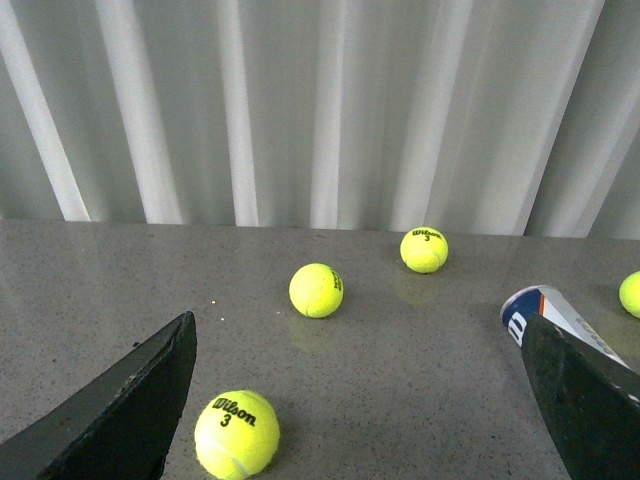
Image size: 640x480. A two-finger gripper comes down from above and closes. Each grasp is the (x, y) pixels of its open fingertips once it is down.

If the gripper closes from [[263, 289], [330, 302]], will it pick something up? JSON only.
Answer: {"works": false, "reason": "finger_hits_object"}

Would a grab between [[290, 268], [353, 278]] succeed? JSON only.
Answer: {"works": false, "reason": "misses"}

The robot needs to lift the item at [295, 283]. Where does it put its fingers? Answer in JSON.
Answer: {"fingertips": [[283, 285], [350, 295]]}

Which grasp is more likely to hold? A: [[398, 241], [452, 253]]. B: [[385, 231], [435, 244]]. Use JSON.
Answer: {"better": "A", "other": "finger_hits_object"}

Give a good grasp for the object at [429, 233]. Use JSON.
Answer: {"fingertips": [[396, 247], [452, 255]]}

